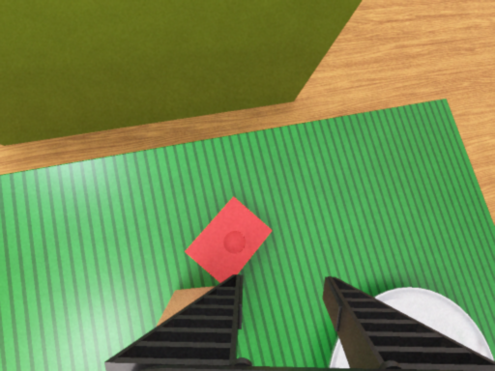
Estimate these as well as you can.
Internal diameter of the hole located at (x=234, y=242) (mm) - 32mm
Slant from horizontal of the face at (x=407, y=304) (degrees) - 1°
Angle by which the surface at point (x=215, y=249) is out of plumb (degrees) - 90°
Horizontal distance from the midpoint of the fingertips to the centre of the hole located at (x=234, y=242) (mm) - 11mm
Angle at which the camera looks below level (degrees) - 76°
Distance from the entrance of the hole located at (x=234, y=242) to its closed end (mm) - 6mm
